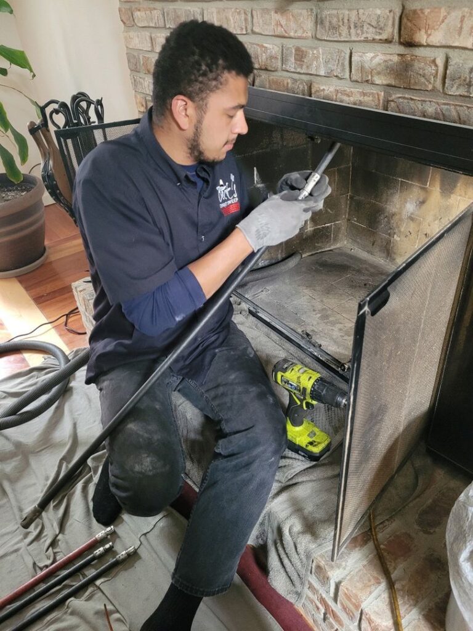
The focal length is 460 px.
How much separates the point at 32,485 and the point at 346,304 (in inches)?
46.4

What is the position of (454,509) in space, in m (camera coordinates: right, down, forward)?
(0.38, 0.34, 0.82)

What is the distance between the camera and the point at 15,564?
4.25 feet

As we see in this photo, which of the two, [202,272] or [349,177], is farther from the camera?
[349,177]

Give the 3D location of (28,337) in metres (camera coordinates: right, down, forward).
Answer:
(-0.97, 0.10, 2.16)

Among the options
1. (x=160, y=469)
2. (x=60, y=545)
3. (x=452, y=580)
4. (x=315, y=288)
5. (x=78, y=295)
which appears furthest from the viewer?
(x=78, y=295)

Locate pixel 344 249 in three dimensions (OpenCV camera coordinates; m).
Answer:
(0.42, -0.25, 1.79)

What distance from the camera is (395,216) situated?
1.54 meters

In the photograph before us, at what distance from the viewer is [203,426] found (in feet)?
4.23

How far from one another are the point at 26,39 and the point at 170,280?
2678 millimetres

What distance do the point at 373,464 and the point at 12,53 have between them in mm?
2360

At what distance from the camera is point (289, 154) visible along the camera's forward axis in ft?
5.15

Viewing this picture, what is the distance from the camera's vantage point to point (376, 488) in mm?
1046

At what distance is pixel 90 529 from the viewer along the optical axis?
136 cm

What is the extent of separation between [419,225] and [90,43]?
168cm

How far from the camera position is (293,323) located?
1.50 metres

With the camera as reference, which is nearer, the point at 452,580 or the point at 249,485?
the point at 452,580

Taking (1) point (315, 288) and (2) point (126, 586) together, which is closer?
(2) point (126, 586)

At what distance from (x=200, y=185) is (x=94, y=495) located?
0.95 metres

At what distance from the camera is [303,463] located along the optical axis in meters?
1.22

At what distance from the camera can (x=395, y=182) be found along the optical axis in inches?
58.5

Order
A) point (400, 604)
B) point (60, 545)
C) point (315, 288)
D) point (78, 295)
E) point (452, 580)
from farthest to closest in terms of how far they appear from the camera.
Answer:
point (78, 295)
point (315, 288)
point (60, 545)
point (400, 604)
point (452, 580)

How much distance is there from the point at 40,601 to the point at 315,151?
5.10 feet
